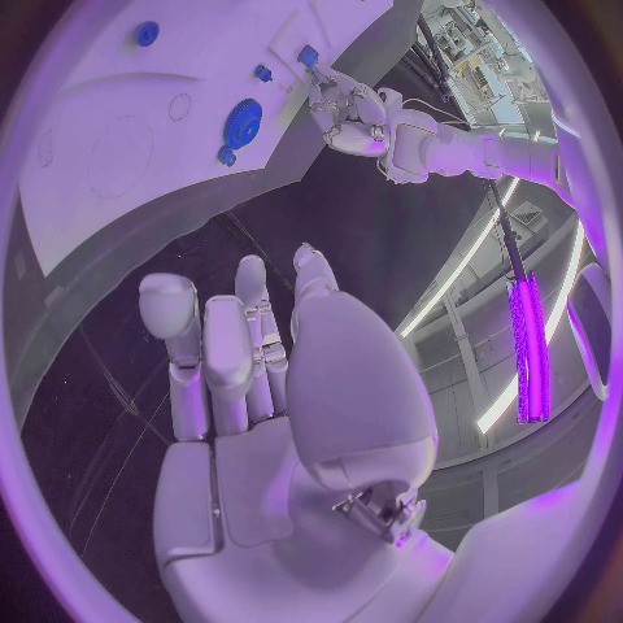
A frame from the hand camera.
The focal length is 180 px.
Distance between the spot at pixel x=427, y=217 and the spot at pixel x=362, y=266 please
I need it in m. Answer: Looks like 0.418 m.
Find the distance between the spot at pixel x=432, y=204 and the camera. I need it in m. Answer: It's 0.688 m away.
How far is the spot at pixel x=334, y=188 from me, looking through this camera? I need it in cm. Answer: Around 74.0 cm.
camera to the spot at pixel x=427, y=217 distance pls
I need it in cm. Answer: Somewhere near 72.8 cm.
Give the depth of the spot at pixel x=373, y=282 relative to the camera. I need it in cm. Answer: Its depth is about 97.0 cm.
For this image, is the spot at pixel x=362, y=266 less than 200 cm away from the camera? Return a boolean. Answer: true
